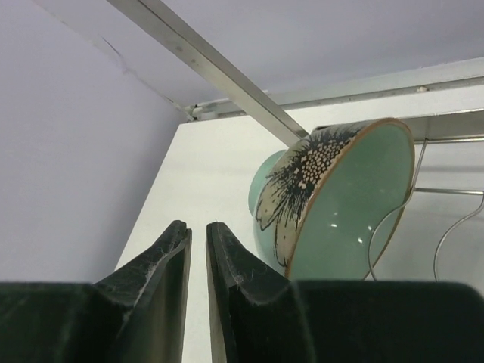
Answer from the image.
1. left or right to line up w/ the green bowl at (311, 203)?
right
